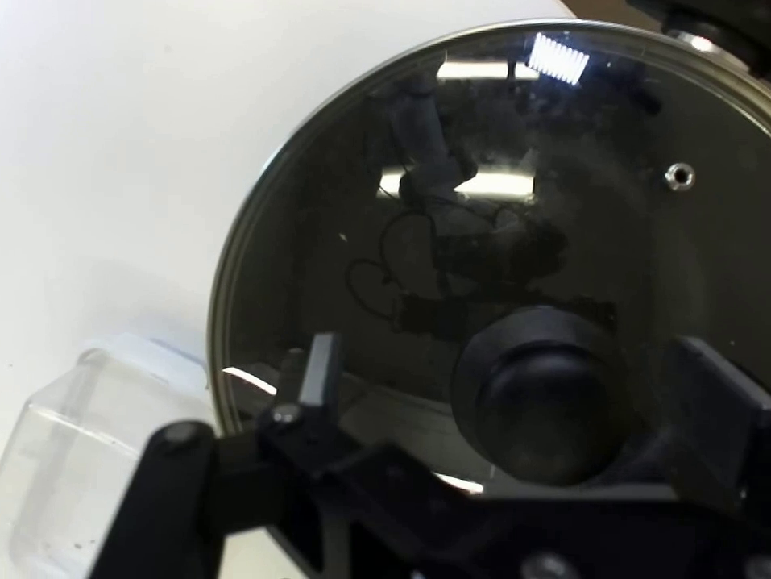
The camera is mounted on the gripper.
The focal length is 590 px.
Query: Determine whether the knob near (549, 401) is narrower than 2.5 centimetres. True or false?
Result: False.
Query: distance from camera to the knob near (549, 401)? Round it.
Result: ~18 centimetres.
